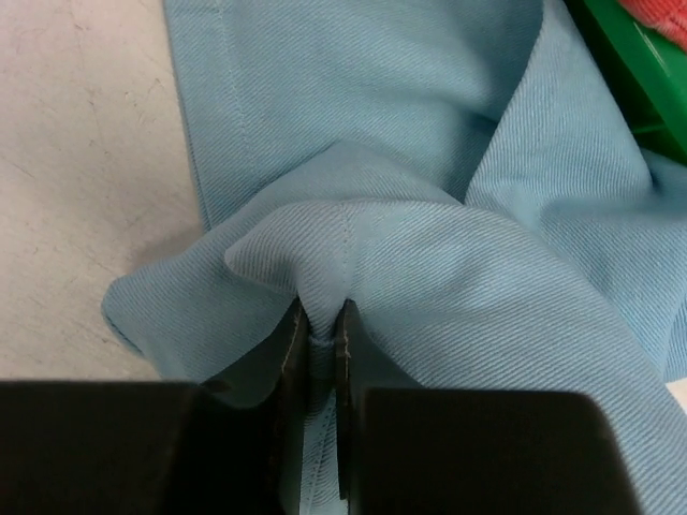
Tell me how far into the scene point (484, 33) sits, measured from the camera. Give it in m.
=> about 0.166 m
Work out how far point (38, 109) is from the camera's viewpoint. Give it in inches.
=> about 5.9 in
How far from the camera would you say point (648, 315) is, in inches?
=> about 6.4 in
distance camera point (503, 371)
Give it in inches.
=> about 4.6 in
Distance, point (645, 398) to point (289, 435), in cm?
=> about 10.0 cm
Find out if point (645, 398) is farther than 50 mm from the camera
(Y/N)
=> Y
